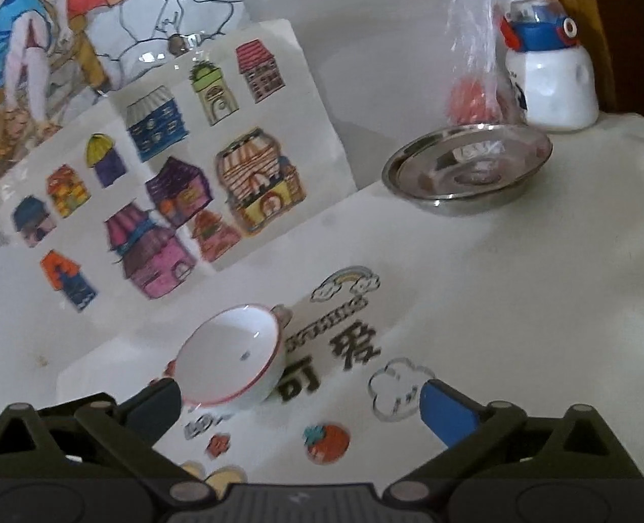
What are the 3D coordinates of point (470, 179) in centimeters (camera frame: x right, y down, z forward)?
(14.7, -8.2, 34.4)

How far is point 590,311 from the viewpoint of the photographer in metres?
0.191

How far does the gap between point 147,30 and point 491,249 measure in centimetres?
36.8

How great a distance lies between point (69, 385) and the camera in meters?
0.355

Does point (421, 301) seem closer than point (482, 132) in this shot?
Yes

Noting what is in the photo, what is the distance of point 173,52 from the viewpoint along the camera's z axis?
0.305 m

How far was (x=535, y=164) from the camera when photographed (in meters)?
0.280

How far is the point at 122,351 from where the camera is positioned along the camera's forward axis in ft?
1.204

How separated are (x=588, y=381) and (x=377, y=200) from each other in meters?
0.283

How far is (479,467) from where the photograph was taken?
0.062 m

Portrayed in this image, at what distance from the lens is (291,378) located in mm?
254

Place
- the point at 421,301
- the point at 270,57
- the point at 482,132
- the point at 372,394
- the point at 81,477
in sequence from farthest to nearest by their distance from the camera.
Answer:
the point at 482,132 > the point at 270,57 > the point at 421,301 > the point at 372,394 > the point at 81,477

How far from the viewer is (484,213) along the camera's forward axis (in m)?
0.309

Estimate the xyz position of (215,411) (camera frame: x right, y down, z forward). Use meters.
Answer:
(-0.069, 0.097, 0.222)

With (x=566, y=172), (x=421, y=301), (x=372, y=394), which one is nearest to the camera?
(x=372, y=394)

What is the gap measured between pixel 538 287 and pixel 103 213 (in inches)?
15.75

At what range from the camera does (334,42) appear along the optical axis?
0.356 m

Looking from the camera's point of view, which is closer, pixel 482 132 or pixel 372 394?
pixel 372 394

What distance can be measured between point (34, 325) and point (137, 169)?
0.781 feet

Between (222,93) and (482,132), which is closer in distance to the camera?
(222,93)

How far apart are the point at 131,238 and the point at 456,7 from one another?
1.403 ft

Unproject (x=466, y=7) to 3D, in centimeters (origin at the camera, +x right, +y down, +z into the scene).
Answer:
(15.1, -26.5, 30.2)

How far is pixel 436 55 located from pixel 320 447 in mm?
439
